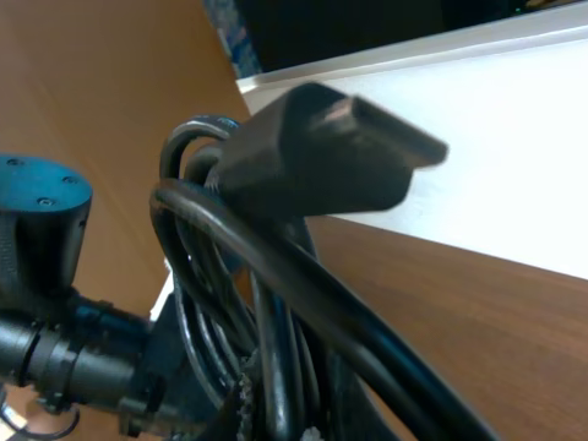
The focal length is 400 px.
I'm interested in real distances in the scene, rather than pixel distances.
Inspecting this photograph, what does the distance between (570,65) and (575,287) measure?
33.1 centimetres

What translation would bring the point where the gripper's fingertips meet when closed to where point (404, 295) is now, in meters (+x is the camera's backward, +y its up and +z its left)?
(-0.622, -0.102, -0.199)

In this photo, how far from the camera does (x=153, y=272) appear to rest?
39.04 inches

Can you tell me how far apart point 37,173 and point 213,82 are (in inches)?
33.95

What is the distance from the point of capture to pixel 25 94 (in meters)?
0.772

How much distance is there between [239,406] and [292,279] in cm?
2.2

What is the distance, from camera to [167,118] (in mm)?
950

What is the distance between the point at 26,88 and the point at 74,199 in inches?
29.29

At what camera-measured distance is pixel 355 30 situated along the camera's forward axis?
0.807m

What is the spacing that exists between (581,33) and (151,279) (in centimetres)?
94.6

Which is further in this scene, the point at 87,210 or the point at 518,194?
the point at 518,194

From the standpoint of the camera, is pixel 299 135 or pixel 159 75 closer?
pixel 299 135

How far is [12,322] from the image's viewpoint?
0.683ft

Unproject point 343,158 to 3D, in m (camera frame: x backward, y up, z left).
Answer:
(-0.071, 0.011, -0.009)

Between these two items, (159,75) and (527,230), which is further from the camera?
(159,75)

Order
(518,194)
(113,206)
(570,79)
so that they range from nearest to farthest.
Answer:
(570,79), (518,194), (113,206)

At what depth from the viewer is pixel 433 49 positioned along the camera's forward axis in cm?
59.4

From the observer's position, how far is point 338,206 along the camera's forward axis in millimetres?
77

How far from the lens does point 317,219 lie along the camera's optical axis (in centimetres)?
108.8

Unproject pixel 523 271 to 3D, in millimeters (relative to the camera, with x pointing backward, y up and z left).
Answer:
(-658, -86, -387)

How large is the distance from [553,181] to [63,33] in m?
0.914

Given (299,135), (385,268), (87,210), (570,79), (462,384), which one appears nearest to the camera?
(299,135)

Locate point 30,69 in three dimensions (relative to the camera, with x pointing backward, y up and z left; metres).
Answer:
(-0.767, 0.291, 0.508)

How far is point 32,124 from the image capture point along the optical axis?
31.00 inches

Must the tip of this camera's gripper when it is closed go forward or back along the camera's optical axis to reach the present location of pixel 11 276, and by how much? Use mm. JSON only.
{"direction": "forward", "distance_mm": 97}

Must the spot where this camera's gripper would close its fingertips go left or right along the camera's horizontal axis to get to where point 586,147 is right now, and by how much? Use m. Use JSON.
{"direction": "right", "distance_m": 0.373}

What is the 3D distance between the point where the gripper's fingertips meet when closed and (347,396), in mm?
30
